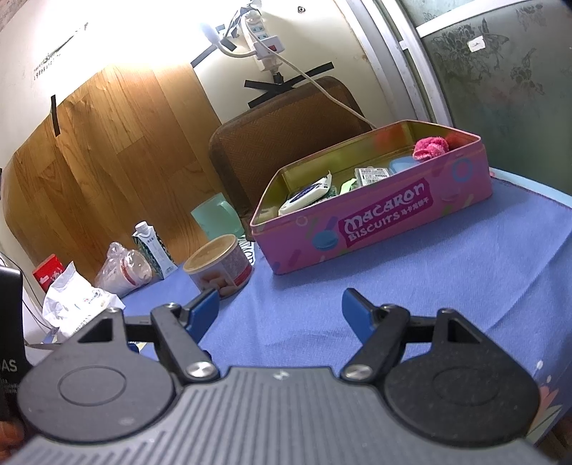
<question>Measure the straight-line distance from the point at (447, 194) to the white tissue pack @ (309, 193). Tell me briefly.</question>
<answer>Best guess: 218 millimetres.</answer>
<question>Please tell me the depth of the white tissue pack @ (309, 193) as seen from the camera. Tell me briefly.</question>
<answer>Around 414 millimetres.</answer>
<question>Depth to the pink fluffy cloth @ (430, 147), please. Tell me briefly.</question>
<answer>About 330 millimetres.</answer>
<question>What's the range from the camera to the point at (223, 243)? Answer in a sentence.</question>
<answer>The point at (223, 243) sits about 345 millimetres away.</answer>
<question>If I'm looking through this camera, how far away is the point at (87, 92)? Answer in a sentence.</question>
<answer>Its depth is about 463 millimetres.</answer>
